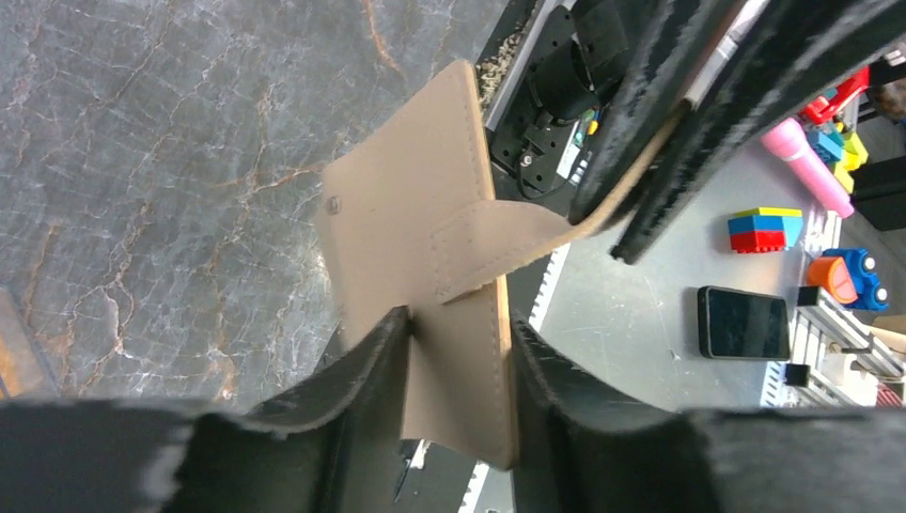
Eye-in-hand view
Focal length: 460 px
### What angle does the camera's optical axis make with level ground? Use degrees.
About 62°

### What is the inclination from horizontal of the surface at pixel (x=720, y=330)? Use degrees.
About 1°

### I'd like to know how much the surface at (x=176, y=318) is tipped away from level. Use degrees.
About 0°

